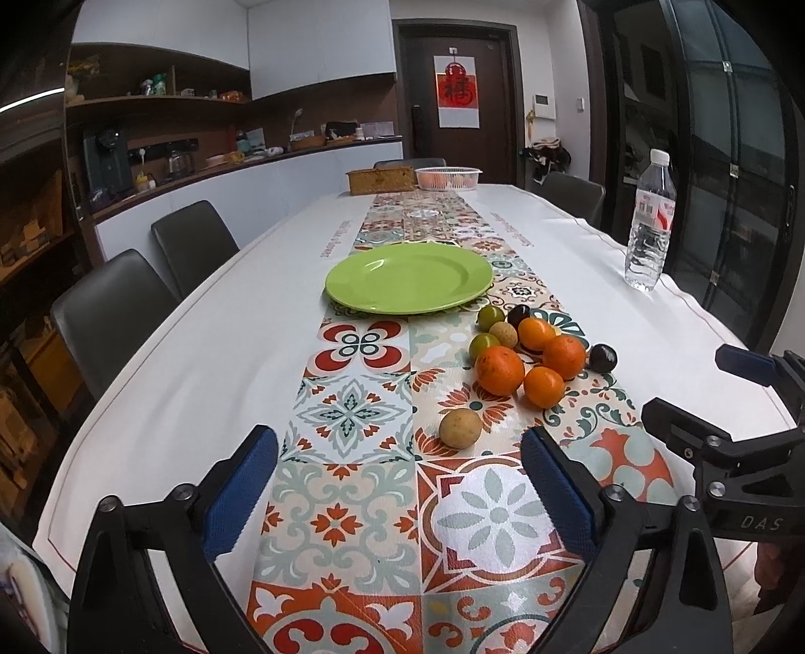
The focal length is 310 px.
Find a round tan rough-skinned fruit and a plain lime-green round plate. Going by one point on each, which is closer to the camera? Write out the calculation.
Round tan rough-skinned fruit: at (459, 427), depth ≈ 18.8 cm
Plain lime-green round plate: at (403, 277), depth ≈ 41.1 cm
Comparison: 18.8 < 41.1
Answer: round tan rough-skinned fruit
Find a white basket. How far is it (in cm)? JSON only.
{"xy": [443, 178], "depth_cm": 103.2}
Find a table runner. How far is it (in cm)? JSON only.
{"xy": [398, 541], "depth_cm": 15.0}
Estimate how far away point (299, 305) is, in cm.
38.7
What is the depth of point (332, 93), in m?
1.69
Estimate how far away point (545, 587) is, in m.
0.11
